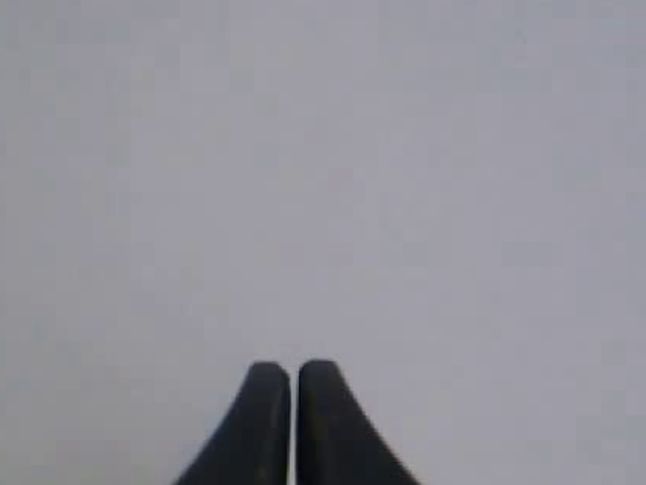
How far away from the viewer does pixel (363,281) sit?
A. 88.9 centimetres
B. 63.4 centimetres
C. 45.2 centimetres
B. 63.4 centimetres
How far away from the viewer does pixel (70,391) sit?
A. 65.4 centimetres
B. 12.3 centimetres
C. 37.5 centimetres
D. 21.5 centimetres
A. 65.4 centimetres
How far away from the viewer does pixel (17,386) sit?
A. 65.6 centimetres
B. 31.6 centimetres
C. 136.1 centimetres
A. 65.6 centimetres
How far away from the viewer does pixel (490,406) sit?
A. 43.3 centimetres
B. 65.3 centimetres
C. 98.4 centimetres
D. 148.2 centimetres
B. 65.3 centimetres
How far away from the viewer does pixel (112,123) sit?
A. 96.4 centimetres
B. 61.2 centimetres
B. 61.2 centimetres
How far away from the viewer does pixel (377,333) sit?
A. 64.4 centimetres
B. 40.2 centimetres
A. 64.4 centimetres
